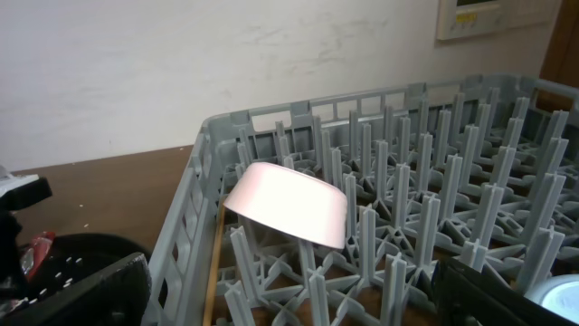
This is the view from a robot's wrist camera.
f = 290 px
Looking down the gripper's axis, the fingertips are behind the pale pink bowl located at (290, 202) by 5 in.
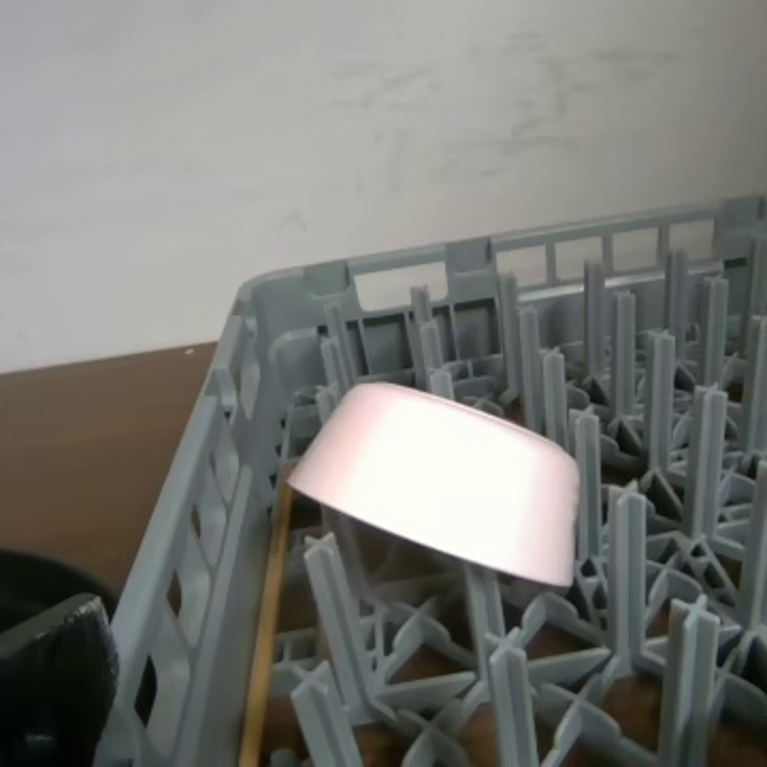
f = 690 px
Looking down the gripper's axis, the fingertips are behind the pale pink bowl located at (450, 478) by 5 in.
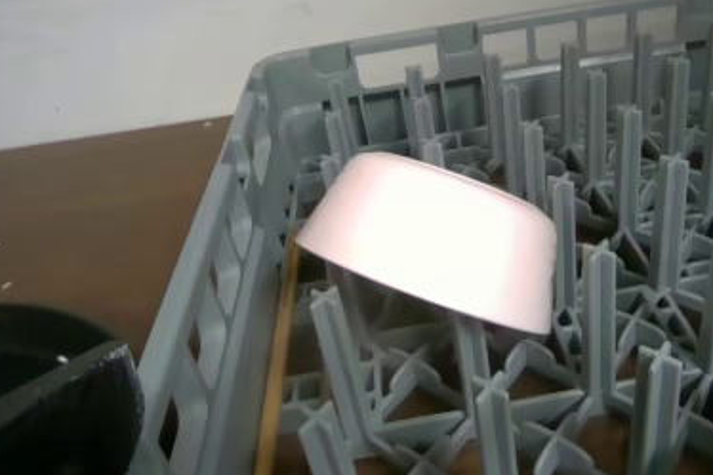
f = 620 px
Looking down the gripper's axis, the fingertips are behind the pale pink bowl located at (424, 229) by 5 in.
